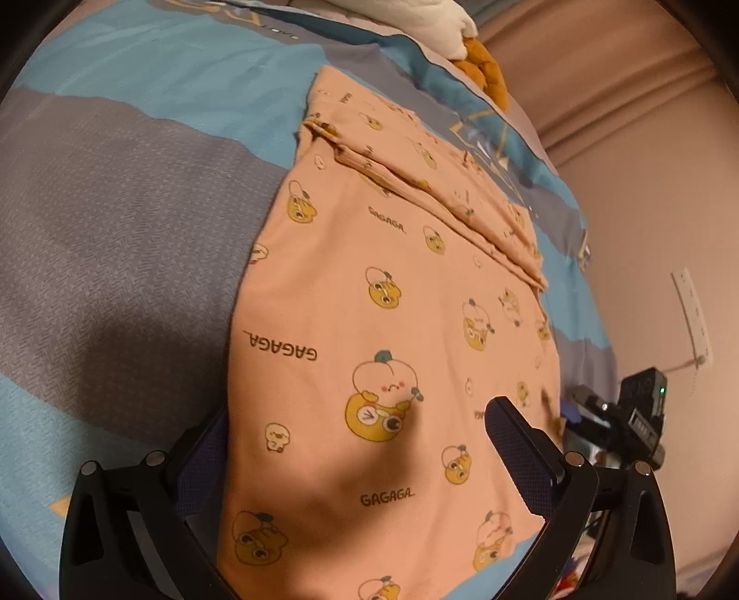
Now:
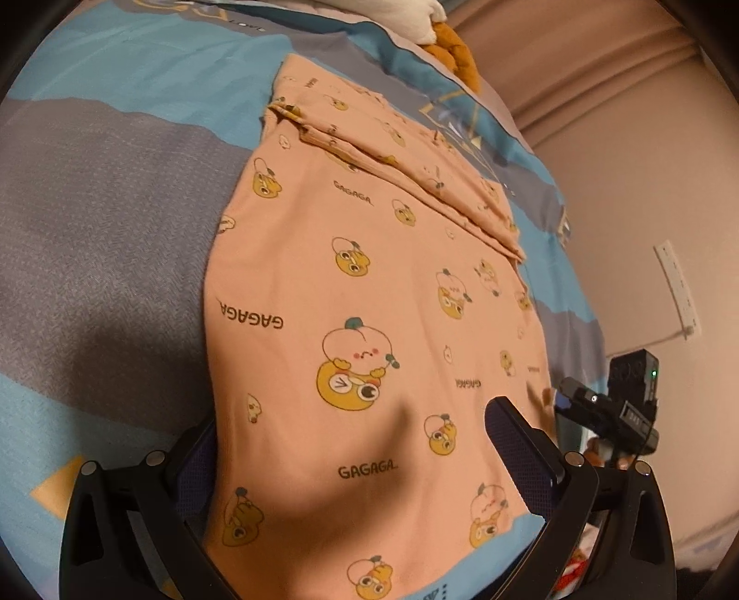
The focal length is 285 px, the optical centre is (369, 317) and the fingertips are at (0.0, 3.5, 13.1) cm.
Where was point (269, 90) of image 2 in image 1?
[304, 104]
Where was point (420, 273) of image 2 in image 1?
[447, 303]
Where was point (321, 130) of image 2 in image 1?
[356, 151]
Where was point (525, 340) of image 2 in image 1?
[542, 370]
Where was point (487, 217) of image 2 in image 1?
[513, 244]
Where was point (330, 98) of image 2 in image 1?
[365, 116]
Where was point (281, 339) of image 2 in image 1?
[314, 371]
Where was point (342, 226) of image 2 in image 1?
[375, 255]
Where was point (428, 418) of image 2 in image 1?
[446, 449]
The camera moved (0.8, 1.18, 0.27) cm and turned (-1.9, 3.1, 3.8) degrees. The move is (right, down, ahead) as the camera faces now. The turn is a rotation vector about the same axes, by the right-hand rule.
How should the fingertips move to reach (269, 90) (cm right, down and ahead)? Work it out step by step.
Same point in image 1: (304, 104)
Lens distortion: too large to triangulate
Depth ≈ 17.5 cm
Right of the camera ≈ -8.5 cm
Down from the camera ≈ -19.4 cm
From the fingertips = (right, down, depth) - fingertips = (-8.5, -19.4, 17.5) - (0.0, 3.5, 13.1) = (-8.5, -22.9, 4.4) cm
Between the fingers? no
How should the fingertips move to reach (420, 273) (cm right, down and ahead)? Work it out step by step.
Same point in image 1: (447, 303)
Lens distortion: too large to triangulate
Depth ≈ 19.7 cm
Right of the camera = (x - centre x) × depth / focal length = (420 - 369) × 19.7 / 285 = 3.5 cm
Down from the camera = (y - centre y) × depth / focal length = (273 - 317) × 19.7 / 285 = -3.0 cm
From the fingertips = (right, down, depth) - fingertips = (3.5, -3.0, 19.7) - (0.0, 3.5, 13.1) = (3.5, -6.5, 6.6) cm
Between the fingers? no
